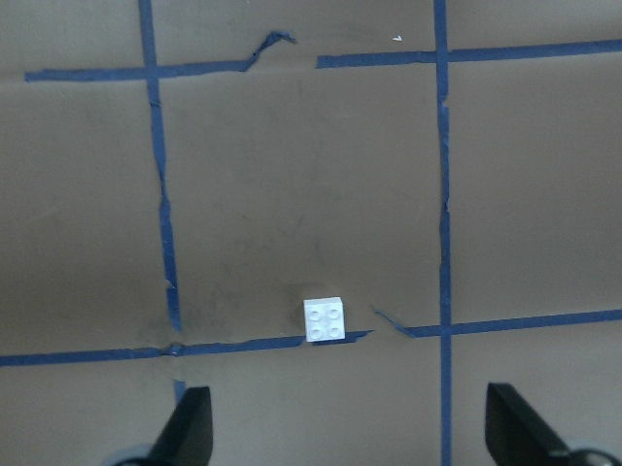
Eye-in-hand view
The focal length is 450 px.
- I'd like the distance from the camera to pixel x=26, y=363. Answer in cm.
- Close to 39.2 centimetres.
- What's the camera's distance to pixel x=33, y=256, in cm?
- Looks like 38.1 centimetres.
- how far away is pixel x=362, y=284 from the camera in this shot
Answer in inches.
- The camera is 15.6 inches from pixel x=362, y=284.
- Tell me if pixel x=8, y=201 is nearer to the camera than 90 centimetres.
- yes
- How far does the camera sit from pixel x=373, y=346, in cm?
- Looks like 40.3 centimetres.
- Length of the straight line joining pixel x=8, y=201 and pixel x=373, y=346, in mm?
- That's roughly 334 millimetres.
